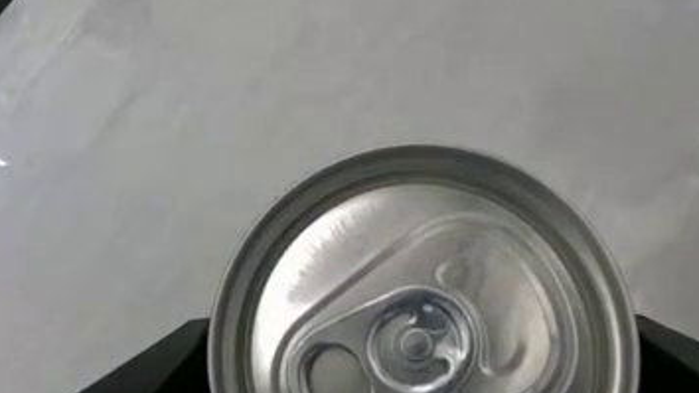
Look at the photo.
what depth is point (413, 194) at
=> ~9.4 cm.
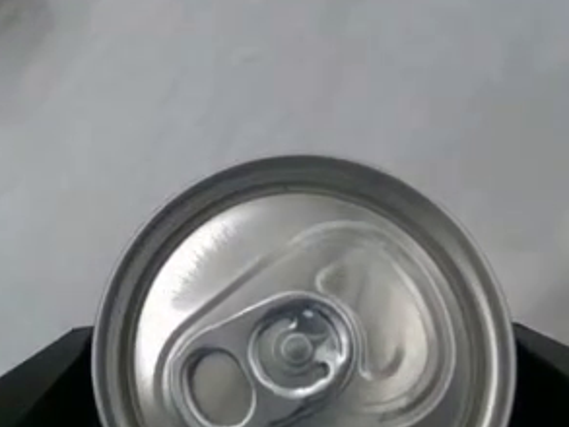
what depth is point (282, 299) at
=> ~8.9 cm.
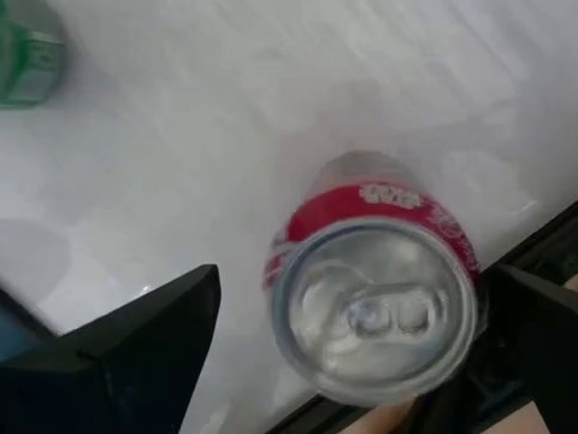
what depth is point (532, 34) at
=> ~18.2 cm.
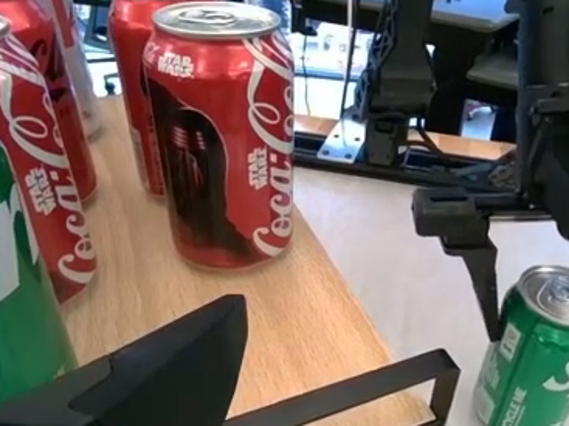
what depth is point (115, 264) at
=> ~28.0 cm.
